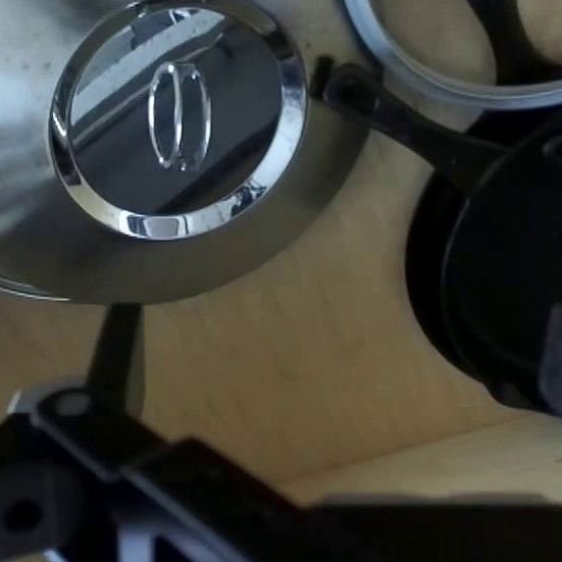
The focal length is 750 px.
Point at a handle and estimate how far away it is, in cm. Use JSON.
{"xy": [459, 154], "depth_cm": 27.0}
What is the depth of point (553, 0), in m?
0.287
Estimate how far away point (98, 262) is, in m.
0.280
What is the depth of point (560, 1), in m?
0.287
